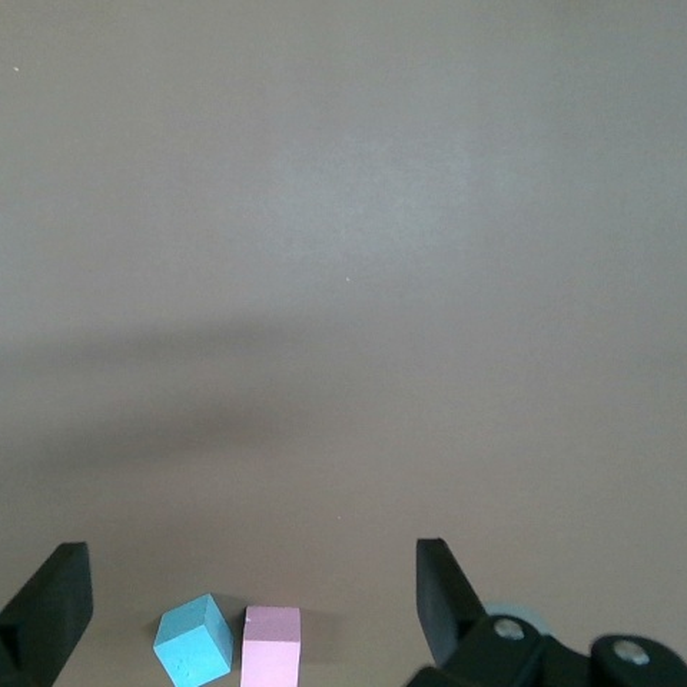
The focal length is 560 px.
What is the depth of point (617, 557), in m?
0.610
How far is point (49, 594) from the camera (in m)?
0.123
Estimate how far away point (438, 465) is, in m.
0.593
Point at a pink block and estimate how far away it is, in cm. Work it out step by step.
Location: (274, 629)
Opposite edges: (244, 646), (300, 649)
Size in pixels = sqrt((300 - 244)^2 + (649 - 646)^2) = 56 px
Real size: about 5.7 cm
Distance from the camera = focal length * real size / size in pixels = 560 * 5.7 / 56 = 57.0 cm
